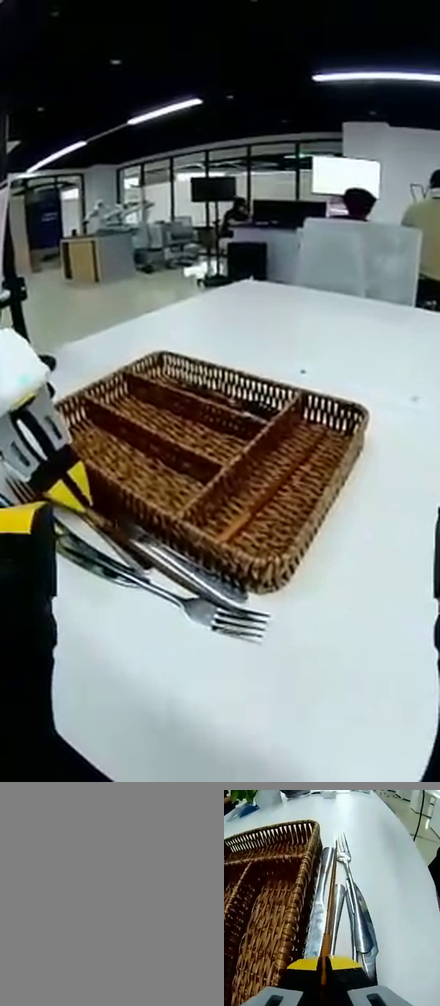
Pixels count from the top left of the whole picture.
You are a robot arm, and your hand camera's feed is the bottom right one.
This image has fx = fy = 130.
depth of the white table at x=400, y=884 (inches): 7.0
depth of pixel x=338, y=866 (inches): 7.8
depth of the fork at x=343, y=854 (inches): 8.4
